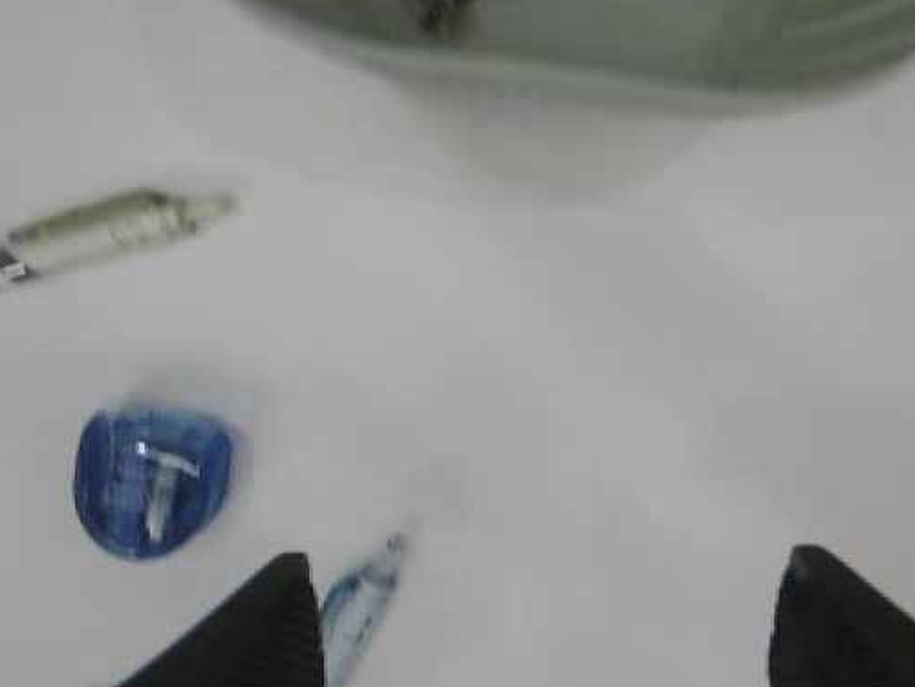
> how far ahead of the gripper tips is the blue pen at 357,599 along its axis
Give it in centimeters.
About 11.1 centimeters, forward only.
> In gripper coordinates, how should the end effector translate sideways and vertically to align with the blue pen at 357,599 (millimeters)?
It's 51 millimeters to the left and 88 millimeters down.
